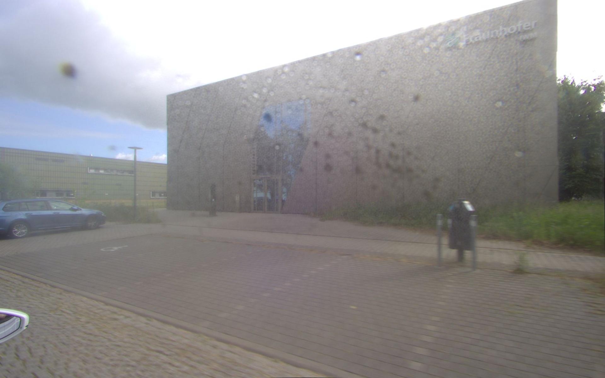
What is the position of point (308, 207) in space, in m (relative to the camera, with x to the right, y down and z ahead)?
(0.36, 0.80, 20.17)

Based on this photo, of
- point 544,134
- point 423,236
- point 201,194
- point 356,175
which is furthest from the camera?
point 201,194

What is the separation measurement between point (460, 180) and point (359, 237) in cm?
807

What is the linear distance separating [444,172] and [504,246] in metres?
7.82

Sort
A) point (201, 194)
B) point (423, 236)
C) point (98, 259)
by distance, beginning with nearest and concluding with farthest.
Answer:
point (98, 259) < point (423, 236) < point (201, 194)

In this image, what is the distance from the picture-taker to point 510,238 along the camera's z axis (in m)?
9.71

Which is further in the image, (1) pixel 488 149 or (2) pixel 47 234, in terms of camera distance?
(1) pixel 488 149

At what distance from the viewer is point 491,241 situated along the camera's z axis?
9.63m

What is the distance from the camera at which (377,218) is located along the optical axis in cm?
1473

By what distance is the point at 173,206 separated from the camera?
89.9ft

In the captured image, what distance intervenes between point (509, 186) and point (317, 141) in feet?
35.1

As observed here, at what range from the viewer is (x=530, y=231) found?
366 inches

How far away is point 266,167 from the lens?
157ft

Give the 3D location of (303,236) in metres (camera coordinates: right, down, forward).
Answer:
(0.04, 1.43, 11.16)

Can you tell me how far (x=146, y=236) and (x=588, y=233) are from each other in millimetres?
14161

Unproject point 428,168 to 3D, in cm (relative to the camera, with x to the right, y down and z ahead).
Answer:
(667, -134, 1644)

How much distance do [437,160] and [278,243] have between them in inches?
420

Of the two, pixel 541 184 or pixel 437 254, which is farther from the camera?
pixel 541 184

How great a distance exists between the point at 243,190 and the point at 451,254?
57.2 ft

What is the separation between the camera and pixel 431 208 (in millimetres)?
13334

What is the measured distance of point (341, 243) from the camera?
31.5 feet

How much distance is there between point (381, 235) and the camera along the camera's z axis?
10977 millimetres

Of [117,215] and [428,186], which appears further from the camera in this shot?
[117,215]
